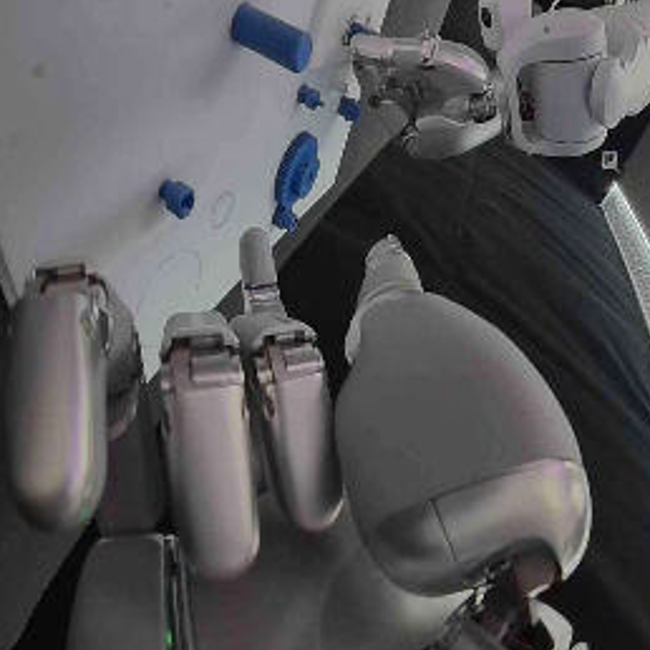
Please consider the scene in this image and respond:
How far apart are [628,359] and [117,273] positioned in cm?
196.0

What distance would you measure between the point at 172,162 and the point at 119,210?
0.102 feet

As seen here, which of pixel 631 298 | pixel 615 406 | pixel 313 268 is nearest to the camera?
pixel 313 268

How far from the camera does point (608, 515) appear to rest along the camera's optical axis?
2.710 feet

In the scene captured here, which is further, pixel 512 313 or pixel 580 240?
pixel 580 240

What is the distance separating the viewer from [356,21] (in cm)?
24.0

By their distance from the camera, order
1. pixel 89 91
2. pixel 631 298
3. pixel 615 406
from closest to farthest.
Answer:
pixel 89 91 < pixel 615 406 < pixel 631 298

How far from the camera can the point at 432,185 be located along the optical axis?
134.4 cm

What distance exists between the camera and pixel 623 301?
1.542m

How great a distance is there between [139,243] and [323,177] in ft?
0.944

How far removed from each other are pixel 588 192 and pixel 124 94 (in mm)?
3282

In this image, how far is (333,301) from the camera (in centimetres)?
89.7

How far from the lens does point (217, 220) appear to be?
0.222 metres

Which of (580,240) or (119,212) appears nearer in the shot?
(119,212)

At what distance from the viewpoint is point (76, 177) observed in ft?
0.315

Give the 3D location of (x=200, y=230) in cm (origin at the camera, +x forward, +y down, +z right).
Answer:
(20.8, -4.7, -8.1)

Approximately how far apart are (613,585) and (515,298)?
89.3cm

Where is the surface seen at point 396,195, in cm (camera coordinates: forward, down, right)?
(121.7, -39.0, 26.9)

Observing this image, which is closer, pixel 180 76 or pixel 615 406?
pixel 180 76

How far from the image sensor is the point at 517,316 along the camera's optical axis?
3.691 feet

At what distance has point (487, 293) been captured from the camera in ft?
3.693

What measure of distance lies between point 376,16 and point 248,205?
0.676ft

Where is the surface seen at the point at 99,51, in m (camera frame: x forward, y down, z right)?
(0.080, -0.066, -0.073)
